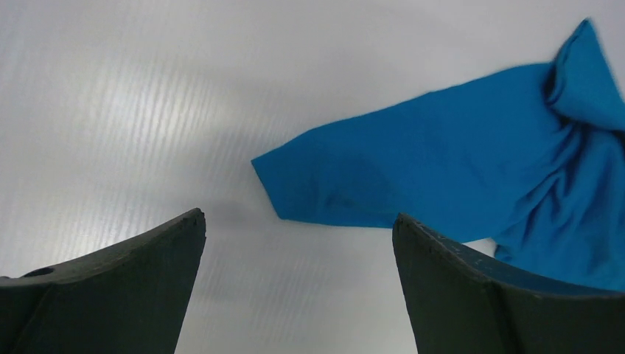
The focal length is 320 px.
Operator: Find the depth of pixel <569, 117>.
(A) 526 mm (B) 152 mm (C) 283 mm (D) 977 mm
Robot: (C) 283 mm
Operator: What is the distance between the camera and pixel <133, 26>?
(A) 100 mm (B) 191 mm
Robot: (B) 191 mm
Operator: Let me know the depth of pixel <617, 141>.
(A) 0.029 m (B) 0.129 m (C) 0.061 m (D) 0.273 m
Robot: (D) 0.273 m
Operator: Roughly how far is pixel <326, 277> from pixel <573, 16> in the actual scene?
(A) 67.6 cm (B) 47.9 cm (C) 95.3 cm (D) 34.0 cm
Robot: (D) 34.0 cm
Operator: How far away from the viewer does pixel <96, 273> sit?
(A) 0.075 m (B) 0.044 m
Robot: (A) 0.075 m
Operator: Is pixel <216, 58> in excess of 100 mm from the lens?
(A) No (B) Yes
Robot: (B) Yes
